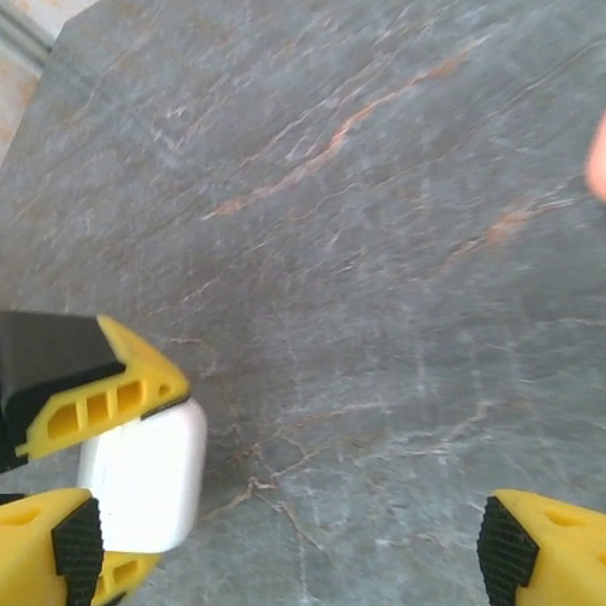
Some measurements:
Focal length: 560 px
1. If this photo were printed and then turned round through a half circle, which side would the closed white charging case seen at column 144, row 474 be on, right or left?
right
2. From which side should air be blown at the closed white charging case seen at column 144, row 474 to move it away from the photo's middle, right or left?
right
